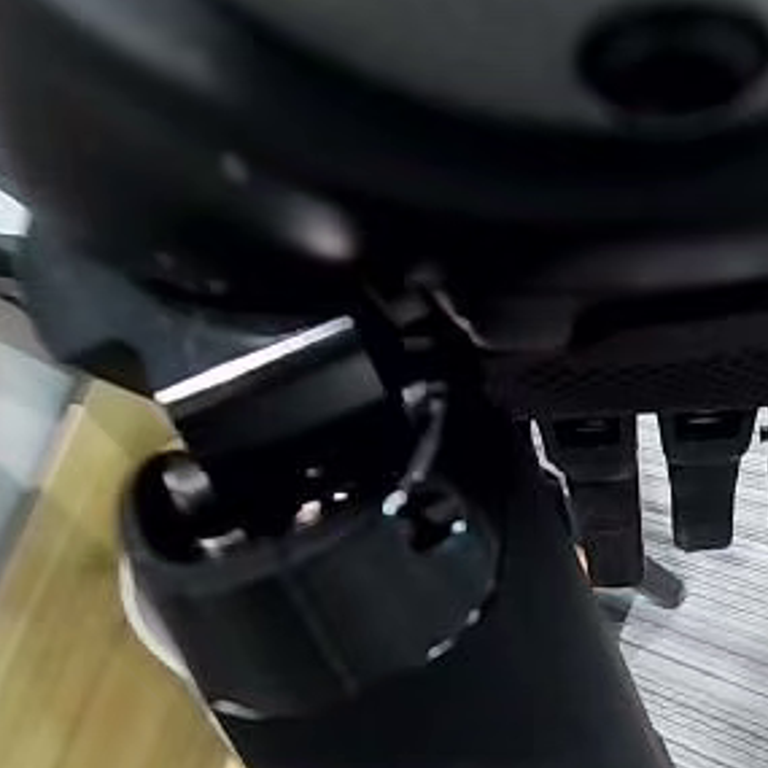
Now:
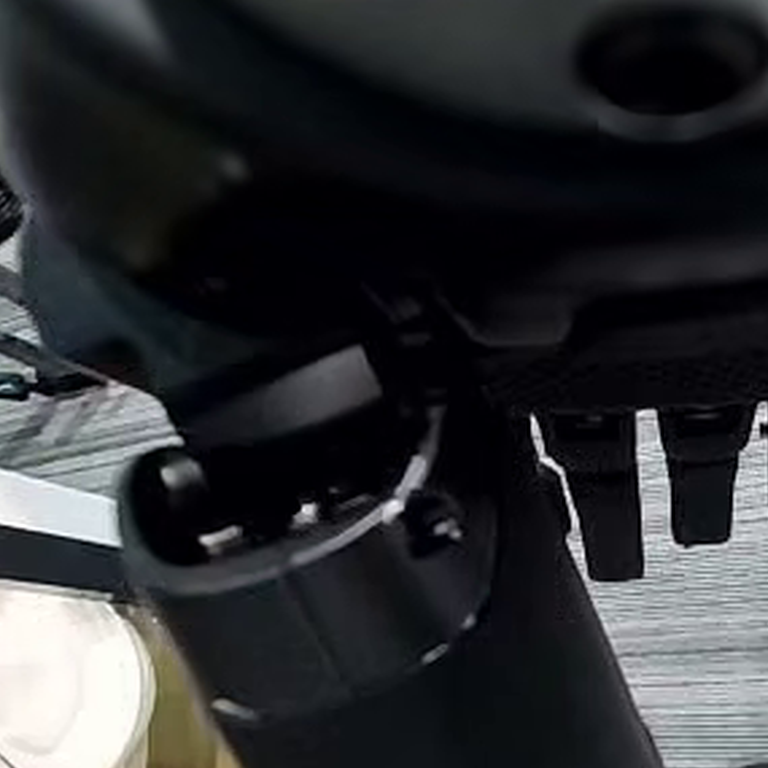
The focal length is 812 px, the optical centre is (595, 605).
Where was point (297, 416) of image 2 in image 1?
on the gripper
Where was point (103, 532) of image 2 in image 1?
hidden
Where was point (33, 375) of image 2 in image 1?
hidden
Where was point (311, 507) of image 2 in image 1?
on the gripper
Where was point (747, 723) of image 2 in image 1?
out of view
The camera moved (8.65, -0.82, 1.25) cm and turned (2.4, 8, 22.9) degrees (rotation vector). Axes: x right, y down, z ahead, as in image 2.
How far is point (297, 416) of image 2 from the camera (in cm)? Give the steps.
Same point in image 1: it moves with the camera, so can't triangulate
Estimated depth ≈ 6.1 cm
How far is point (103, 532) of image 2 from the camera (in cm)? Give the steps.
Same point in image 1: hidden, so can't triangulate
Estimated depth ≈ 56.5 cm
